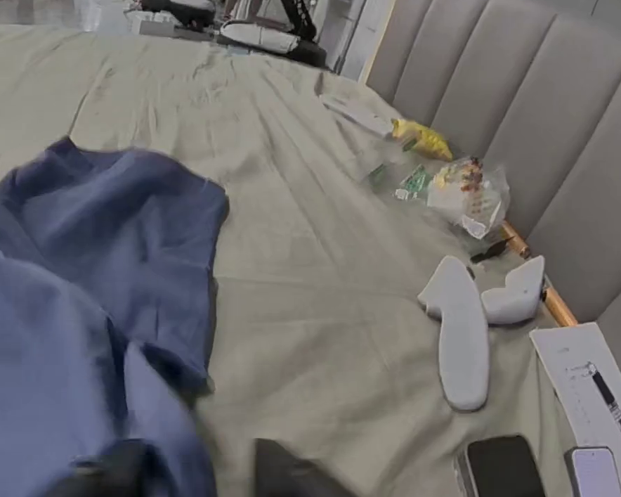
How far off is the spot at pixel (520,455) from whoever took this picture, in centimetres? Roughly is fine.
about 25 centimetres
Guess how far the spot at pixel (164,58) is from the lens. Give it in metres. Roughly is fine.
about 0.65 metres
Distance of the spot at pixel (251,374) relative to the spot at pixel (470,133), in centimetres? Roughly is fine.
about 61 centimetres
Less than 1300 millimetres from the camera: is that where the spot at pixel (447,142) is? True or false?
true
